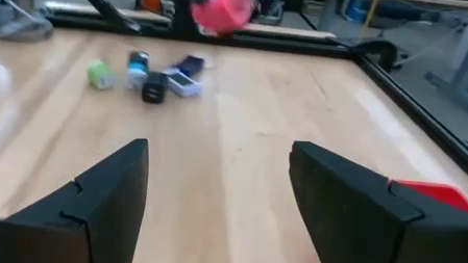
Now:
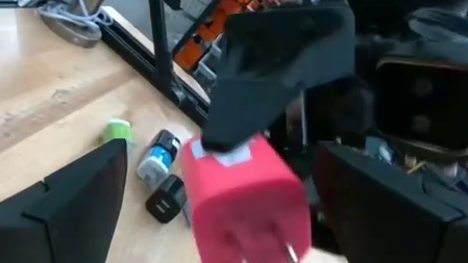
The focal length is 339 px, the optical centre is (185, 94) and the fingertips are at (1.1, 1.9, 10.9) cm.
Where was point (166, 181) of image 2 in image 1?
[147, 78]
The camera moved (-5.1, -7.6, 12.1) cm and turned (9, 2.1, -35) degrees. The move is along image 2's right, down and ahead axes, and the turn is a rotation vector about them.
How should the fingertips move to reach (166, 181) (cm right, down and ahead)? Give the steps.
Match in image 1: (147, 78)
Lens distortion: small
Corrected for the turn = (147, 78) rotated by (-9, -2.1, 35) degrees = (135, 105)
Disparity in y = 105 − 181 = -76 px
Pixels from centre = 105 − 94 = 11 px
Depth = (focal length × move down − pixels from centre × move ahead) ÷ disparity = (339 × (-7.6) − 11 × 12.1) ÷ (-76) = (-2576.4 − 133.1) ÷ (-76) = -2709.5 ÷ (-76) = 35.7 cm
Right of the camera = (x − centre x) × depth ÷ focal length = (166 − 185) × 35.7 ÷ 339 = -2.0 cm
Down from the camera = (y − centre y) × depth ÷ focal length = (181 − 94) × 35.7 ÷ 339 = 9.2 cm
From the fingertips = (right, down, depth) − fingertips = (-2.0, 9.2, 35.7) − (1.1, 1.9, 10.9) = (-3.1, 7.3, 24.8) cm
Is that point where the fingertips would close? no
